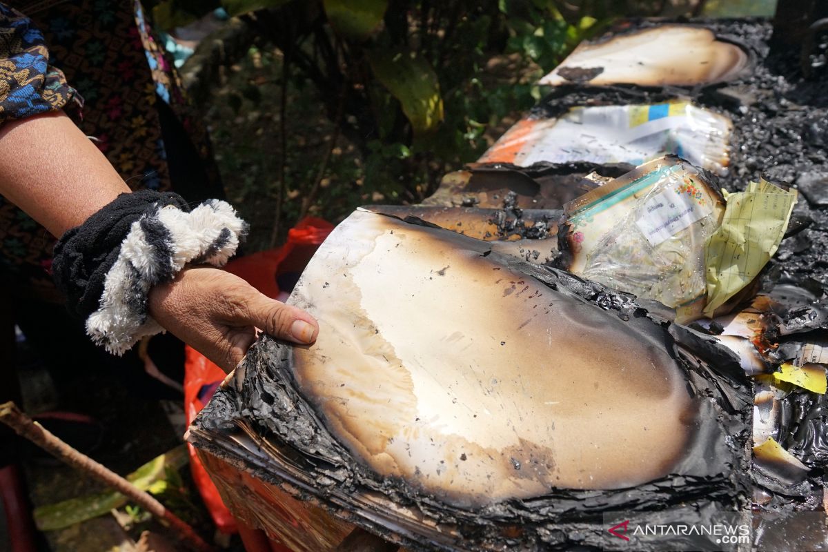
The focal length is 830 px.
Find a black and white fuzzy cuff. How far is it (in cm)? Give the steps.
Location: (139, 263)
Endpoints: (70, 306), (230, 207)
Apparent span = sqrt((230 - 70)**2 + (306 - 207)**2) = 188 px
Physical span ~ 12.3 cm
Depth = focal length * physical span / apparent span = 830 * 12.3 / 188 = 54.3 cm
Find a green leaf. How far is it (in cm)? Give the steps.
Location: (108, 498)
Endpoints: (37, 526), (186, 457)
Apparent span = sqrt((186 - 37)**2 + (526 - 457)**2) = 164 px
Physical span ~ 16.1 cm
Depth = focal length * physical span / apparent span = 830 * 16.1 / 164 = 81.5 cm
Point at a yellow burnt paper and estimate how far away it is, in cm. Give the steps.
Location: (745, 239)
Endpoints: (704, 312), (775, 185)
Apparent span = sqrt((775 - 704)**2 + (312 - 185)**2) = 145 px
Physical span ~ 10.1 cm
Depth = focal length * physical span / apparent span = 830 * 10.1 / 145 = 57.8 cm
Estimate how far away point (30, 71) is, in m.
0.562
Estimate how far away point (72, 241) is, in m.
0.540
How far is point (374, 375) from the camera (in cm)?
50.0
